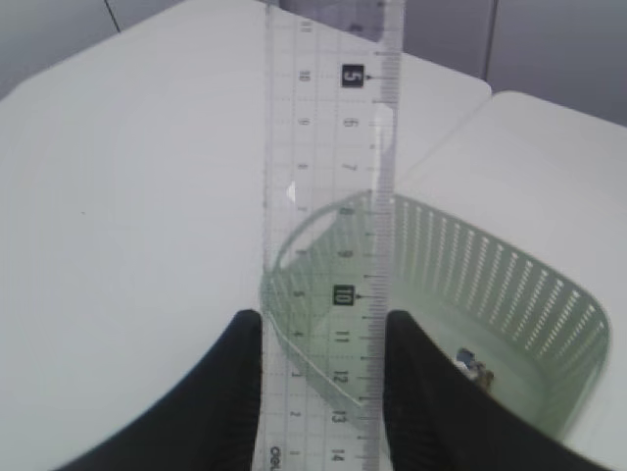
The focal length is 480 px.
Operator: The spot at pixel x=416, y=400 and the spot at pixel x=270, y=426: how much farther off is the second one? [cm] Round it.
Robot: 3
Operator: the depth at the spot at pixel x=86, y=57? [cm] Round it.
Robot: 81
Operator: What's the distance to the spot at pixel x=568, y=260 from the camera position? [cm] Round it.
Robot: 44
